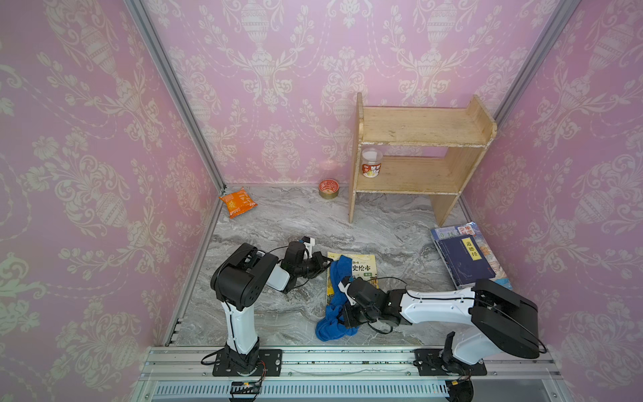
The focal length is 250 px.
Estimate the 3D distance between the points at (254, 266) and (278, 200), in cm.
65.0
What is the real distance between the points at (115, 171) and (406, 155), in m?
1.05
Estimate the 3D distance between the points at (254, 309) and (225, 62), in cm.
84.6
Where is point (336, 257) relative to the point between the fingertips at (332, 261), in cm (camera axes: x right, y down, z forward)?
1.4, -1.4, 0.3
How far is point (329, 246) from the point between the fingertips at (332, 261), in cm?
7.4
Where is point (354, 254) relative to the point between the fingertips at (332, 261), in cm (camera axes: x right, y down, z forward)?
8.9, -1.9, 2.7
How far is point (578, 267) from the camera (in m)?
0.69
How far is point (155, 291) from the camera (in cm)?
79.9
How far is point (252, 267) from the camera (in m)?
0.54
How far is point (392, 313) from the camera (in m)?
0.61
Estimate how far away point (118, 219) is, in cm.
66.7
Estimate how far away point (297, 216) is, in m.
1.11
